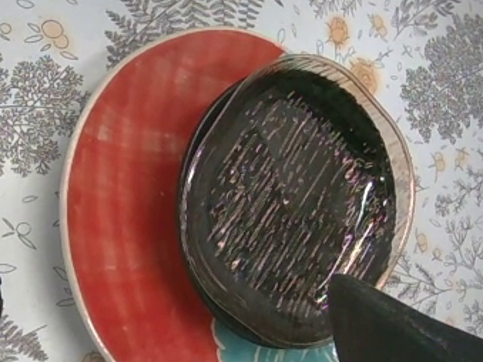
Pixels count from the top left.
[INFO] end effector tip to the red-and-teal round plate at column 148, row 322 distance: 5.4 in
